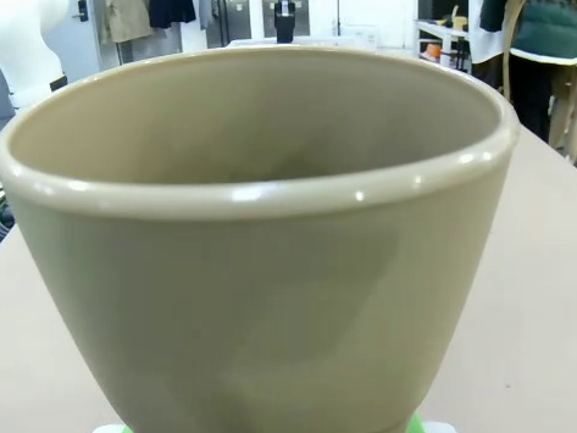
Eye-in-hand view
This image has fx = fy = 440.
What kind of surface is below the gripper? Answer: A pale, smooth tabletop
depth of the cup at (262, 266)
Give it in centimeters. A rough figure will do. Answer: 5
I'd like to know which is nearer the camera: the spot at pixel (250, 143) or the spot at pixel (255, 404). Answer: spot at pixel (255, 404)
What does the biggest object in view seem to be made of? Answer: It looks like glazed ceramic or glossy plastic.
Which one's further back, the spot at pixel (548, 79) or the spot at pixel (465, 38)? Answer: spot at pixel (465, 38)
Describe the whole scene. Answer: A glossy tan cup or pot fills most of the view, above a pale table, with bits of bright green and white showing at the bottom edge. Behind it is a bright room with clothes hanging up, a white shelf on the right and part of a white machine on the left. Someone or something in a dark green garment is partly visible at the upper right.
